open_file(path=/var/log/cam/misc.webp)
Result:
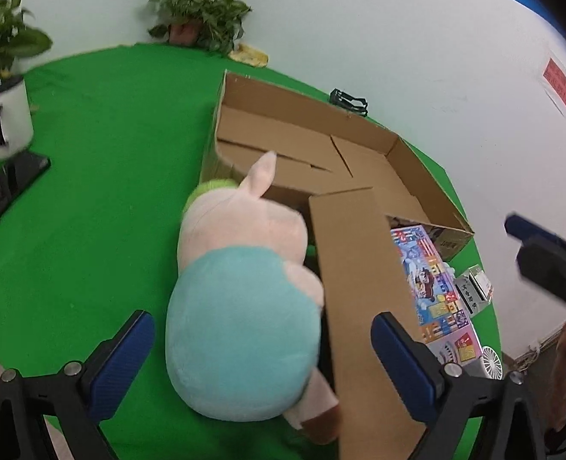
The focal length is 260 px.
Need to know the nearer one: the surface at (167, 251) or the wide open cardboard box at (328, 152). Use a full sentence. Of the surface at (167, 251) and the wide open cardboard box at (328, 152), the lower depth value goes to the surface at (167, 251).
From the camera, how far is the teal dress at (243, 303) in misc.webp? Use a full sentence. The photo places the teal dress at (243, 303) in misc.webp at a depth of 4.8 inches.
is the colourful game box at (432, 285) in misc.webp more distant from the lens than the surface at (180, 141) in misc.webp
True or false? False
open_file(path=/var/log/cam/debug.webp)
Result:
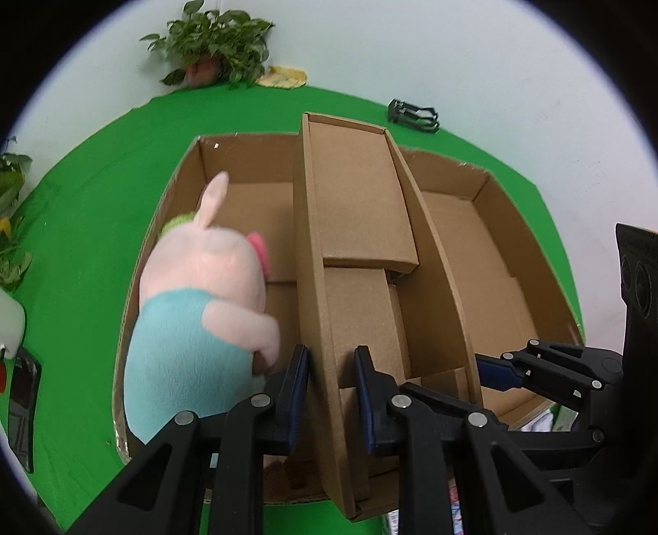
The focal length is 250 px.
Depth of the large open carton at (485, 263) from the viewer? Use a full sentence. The distance between the camera and the large open carton at (485, 263) comes out to 12.1 inches.
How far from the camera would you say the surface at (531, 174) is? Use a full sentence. The range from the camera to the surface at (531, 174) is 25.2 inches.
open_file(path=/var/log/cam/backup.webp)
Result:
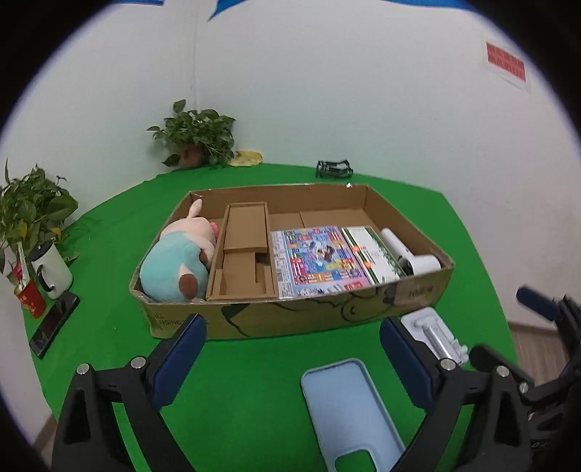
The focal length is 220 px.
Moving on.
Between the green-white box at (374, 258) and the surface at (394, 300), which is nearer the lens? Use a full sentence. Of the green-white box at (374, 258) and the surface at (394, 300), the one nearer the lens is the surface at (394, 300).
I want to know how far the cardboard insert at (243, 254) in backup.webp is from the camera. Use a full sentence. Seen from the camera, the cardboard insert at (243, 254) in backup.webp lies at a depth of 13.4 inches.
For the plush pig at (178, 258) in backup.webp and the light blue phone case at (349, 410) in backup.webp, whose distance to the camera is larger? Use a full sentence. As for the plush pig at (178, 258) in backup.webp and the light blue phone case at (349, 410) in backup.webp, the farther away is the plush pig.
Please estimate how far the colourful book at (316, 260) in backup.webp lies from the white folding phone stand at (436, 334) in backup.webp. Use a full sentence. The 3D distance between the colourful book at (316, 260) in backup.webp and the white folding phone stand at (436, 334) in backup.webp comes to 8.0 inches.
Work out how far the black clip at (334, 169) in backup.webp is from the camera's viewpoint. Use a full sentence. The distance from the camera to the black clip at (334, 169) in backup.webp is 35.2 inches.
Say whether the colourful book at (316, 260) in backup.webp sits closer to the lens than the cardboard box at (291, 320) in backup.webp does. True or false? False
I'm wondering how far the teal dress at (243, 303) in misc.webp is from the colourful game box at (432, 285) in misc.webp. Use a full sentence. The 3D distance between the colourful game box at (432, 285) in misc.webp and the teal dress at (243, 303) in misc.webp comes to 8.7 inches.
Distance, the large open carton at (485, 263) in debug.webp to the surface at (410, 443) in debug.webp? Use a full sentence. The vector from the large open carton at (485, 263) in debug.webp to the surface at (410, 443) in debug.webp has a length of 12.9 inches.
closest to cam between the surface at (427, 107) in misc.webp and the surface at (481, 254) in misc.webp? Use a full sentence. Comparing how far the surface at (427, 107) in misc.webp and the surface at (481, 254) in misc.webp are from the camera, the nearer is the surface at (427, 107) in misc.webp.
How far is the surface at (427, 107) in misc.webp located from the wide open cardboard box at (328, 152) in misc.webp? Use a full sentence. The 3D distance between the surface at (427, 107) in misc.webp and the wide open cardboard box at (328, 152) in misc.webp comes to 30.1 inches.
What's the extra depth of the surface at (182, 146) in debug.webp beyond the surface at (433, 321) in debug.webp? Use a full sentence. The offset in depth of the surface at (182, 146) in debug.webp relative to the surface at (433, 321) in debug.webp is 8.6 inches.
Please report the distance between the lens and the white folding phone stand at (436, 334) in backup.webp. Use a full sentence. The distance from the camera to the white folding phone stand at (436, 334) in backup.webp is 8.8 inches.
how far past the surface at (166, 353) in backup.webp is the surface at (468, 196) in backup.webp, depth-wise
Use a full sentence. Relative to the camera, the surface at (468, 196) in backup.webp is deeper than the surface at (166, 353) in backup.webp by 27.9 inches.
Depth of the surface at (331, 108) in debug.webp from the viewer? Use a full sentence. The depth at the surface at (331, 108) in debug.webp is 22.8 inches.
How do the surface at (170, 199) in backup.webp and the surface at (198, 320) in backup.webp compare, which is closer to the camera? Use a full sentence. Between the surface at (170, 199) in backup.webp and the surface at (198, 320) in backup.webp, the lens is nearest to the surface at (198, 320) in backup.webp.
